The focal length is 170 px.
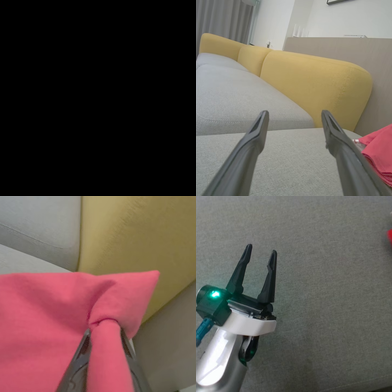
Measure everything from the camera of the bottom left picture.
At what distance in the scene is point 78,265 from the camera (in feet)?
1.79

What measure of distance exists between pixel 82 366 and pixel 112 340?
0.058 feet

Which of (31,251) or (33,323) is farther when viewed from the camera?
(31,251)

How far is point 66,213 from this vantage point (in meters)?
0.66

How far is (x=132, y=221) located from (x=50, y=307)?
0.35 m

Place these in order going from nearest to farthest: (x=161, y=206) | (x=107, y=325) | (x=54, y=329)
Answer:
(x=107, y=325) → (x=54, y=329) → (x=161, y=206)

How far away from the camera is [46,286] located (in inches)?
4.64

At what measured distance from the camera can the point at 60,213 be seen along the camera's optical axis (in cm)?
62.5

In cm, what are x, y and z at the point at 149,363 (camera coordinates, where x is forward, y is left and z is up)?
(57.0, -17.8, -24.0)

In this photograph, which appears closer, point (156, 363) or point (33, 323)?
point (33, 323)

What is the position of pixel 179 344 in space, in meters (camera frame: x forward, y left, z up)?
(0.497, -0.245, -0.149)

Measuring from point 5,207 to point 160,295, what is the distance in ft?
1.57

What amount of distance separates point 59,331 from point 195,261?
0.46 m

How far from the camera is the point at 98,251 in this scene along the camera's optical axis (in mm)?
473

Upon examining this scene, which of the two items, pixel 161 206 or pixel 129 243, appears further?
pixel 129 243

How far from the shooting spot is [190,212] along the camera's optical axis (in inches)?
15.16

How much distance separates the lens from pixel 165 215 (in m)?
0.39

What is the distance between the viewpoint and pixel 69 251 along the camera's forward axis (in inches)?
20.90

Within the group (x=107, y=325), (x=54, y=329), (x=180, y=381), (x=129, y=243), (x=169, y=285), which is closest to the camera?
(x=107, y=325)

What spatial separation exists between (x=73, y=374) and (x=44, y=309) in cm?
5.9

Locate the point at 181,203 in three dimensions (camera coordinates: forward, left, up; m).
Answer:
(0.374, -0.170, 0.184)

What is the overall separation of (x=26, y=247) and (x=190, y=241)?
1.303 feet

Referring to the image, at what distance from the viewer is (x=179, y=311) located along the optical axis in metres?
0.54
